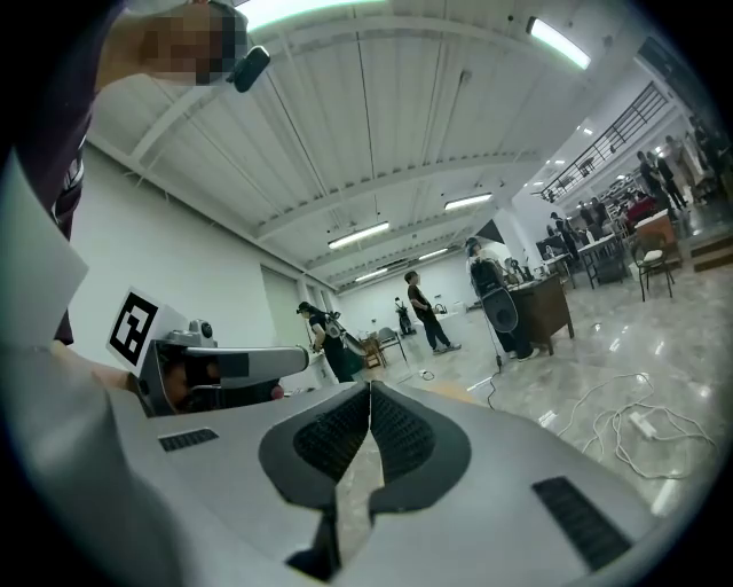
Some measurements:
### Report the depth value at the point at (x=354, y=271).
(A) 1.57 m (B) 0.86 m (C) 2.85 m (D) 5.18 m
(D) 5.18 m

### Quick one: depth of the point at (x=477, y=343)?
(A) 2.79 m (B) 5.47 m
(A) 2.79 m

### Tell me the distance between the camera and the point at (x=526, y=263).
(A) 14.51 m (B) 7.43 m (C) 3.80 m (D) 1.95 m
(C) 3.80 m

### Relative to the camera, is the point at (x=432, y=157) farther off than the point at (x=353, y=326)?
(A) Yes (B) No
(B) No

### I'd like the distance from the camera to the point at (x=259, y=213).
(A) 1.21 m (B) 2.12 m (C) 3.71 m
(B) 2.12 m

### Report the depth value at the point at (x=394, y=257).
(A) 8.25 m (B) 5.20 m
(B) 5.20 m

